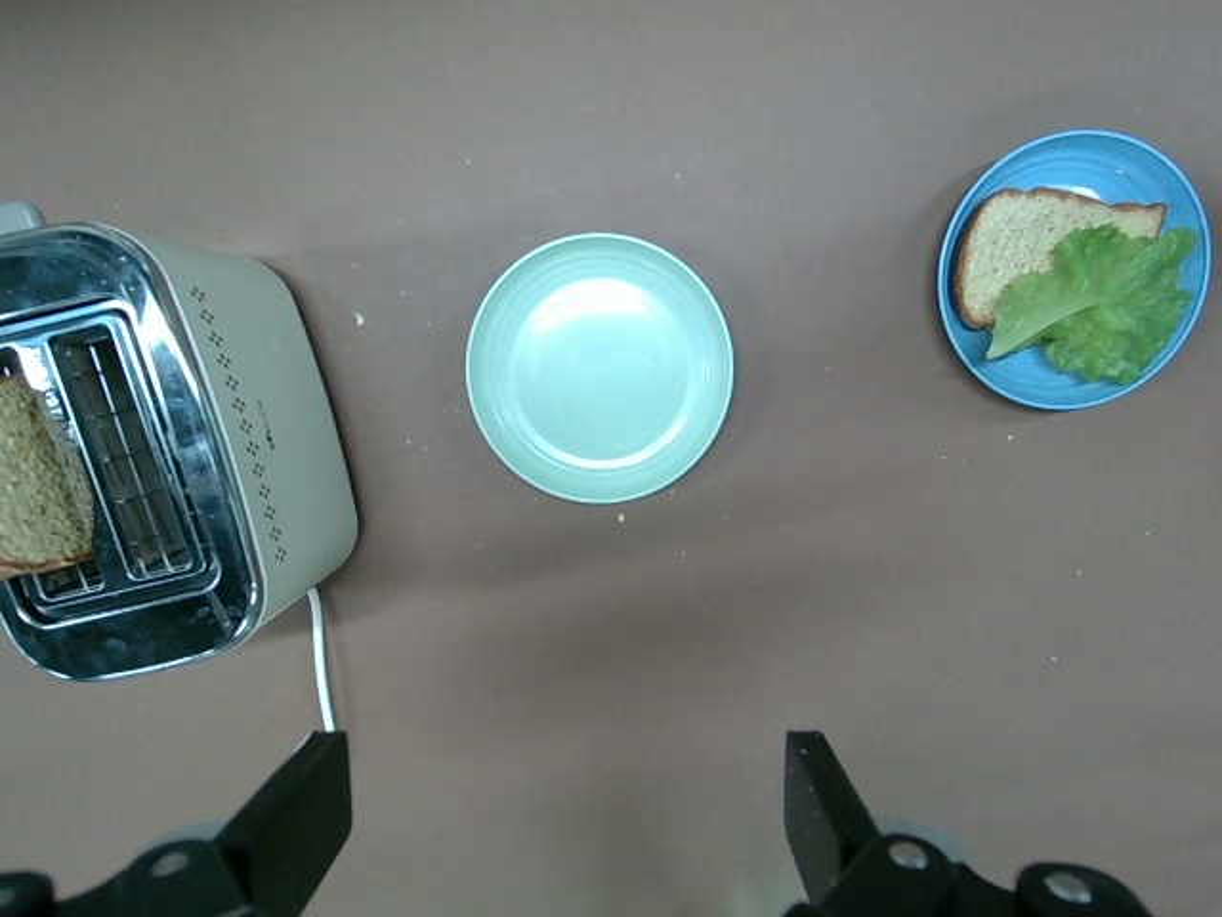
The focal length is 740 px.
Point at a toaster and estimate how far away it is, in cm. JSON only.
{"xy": [167, 354], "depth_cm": 39.2}
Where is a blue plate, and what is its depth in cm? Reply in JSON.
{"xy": [1110, 167], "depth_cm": 54.1}
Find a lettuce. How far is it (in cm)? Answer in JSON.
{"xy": [1100, 314], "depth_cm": 52.1}
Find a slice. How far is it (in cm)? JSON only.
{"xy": [1012, 237], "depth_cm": 53.7}
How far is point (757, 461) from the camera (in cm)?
58.4
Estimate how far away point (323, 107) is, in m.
0.542
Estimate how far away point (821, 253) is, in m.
0.559
